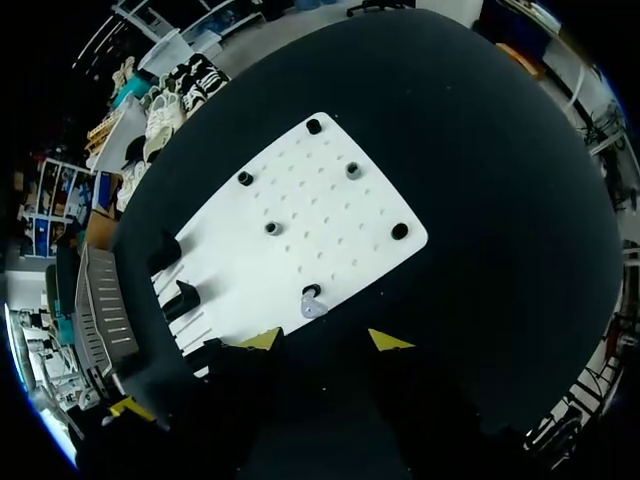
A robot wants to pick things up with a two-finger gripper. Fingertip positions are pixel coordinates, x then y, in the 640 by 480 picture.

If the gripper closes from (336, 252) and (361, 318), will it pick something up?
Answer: No

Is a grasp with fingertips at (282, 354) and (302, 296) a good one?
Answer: No

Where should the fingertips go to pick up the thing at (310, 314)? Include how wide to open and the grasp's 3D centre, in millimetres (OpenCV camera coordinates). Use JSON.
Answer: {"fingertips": [[296, 325], [341, 271]], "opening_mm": 57, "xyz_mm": [-5, 38, 157]}

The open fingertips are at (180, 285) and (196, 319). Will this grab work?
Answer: Yes

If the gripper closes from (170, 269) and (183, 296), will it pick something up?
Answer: No

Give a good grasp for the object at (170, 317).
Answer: [[188, 257], [197, 333]]

